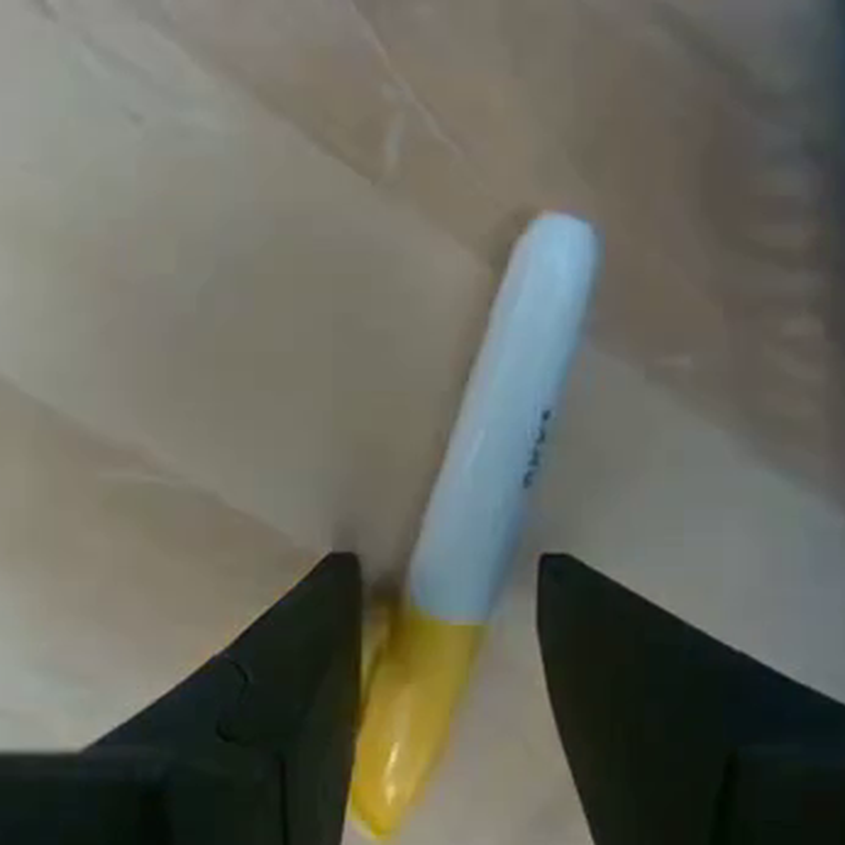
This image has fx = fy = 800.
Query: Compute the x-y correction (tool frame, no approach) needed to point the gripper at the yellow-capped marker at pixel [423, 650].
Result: Lining the jaws up with the yellow-capped marker at pixel [423, 650] requires a translation of 0.4 cm left and 0.9 cm down.
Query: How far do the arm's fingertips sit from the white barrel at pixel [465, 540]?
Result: The white barrel sits 0.7 cm from the gripper's fingertips.
